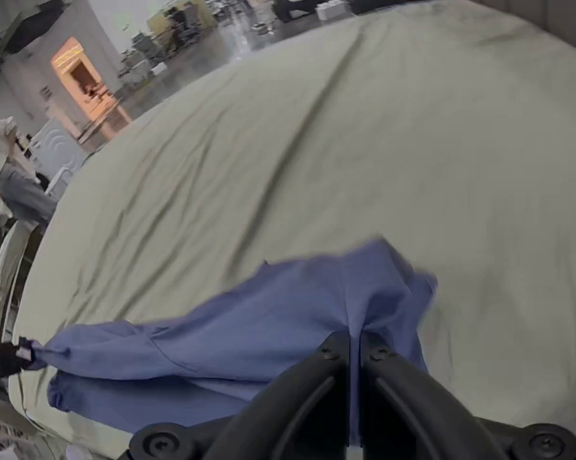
### How much farther into the scene does the spot at (485, 4) lie than the spot at (347, 172)?
19.6 centimetres

### At what distance from the camera does the spot at (537, 269) appear?
16.5 centimetres

### How much more distant from the viewpoint is the spot at (495, 334) than the spot at (429, 417)?
10.6 centimetres

### Which object lies further away from the lens, the spot at (392, 401) or the spot at (275, 165)?
the spot at (275, 165)

